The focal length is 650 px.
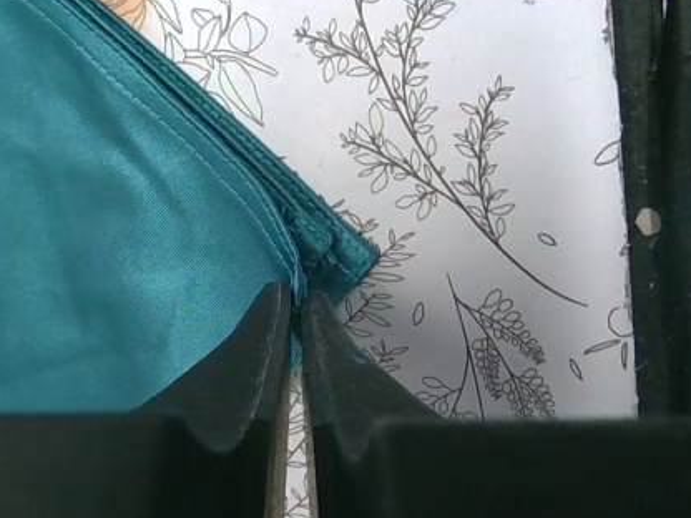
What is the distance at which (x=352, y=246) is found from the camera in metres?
0.153

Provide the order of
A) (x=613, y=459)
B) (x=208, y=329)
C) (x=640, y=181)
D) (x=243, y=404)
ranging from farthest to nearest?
(x=208, y=329)
(x=640, y=181)
(x=243, y=404)
(x=613, y=459)

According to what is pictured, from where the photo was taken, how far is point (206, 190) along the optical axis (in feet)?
0.523

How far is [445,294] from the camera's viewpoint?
0.503ft

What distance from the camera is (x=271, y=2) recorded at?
14.6 centimetres

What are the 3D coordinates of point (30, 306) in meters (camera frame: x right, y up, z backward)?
(-0.092, -0.014, -0.185)

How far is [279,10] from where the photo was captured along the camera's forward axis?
0.480ft

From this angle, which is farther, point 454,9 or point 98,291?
point 98,291

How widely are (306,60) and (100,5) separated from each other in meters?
0.056

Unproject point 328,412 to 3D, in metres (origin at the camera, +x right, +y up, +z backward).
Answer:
(-0.002, -0.018, -0.079)

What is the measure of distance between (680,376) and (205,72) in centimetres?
12.7

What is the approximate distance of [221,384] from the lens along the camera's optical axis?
0.290ft

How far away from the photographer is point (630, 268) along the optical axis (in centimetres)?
14.1

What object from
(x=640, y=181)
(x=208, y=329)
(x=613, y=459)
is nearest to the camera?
(x=613, y=459)

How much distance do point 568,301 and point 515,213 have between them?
2.3 centimetres

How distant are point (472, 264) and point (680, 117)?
2.02 inches

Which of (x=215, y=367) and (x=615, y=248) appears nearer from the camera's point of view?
(x=215, y=367)

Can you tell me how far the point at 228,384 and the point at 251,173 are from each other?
0.075 m

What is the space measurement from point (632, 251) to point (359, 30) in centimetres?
7.5

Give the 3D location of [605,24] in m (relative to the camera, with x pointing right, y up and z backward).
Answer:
(0.052, 0.047, -0.130)

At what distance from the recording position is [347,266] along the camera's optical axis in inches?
6.11

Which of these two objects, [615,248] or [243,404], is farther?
[615,248]

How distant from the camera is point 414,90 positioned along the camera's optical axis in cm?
14.3
